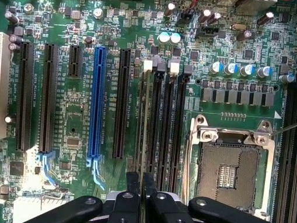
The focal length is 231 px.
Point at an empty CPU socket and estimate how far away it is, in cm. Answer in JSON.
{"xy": [226, 170], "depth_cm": 19.6}
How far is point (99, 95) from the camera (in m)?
0.187
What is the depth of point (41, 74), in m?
0.192
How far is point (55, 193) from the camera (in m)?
0.199
